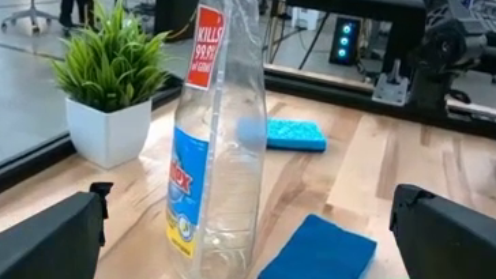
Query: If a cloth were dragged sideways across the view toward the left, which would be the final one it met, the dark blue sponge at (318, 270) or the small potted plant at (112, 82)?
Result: The small potted plant
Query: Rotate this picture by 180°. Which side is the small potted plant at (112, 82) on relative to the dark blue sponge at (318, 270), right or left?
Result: Right
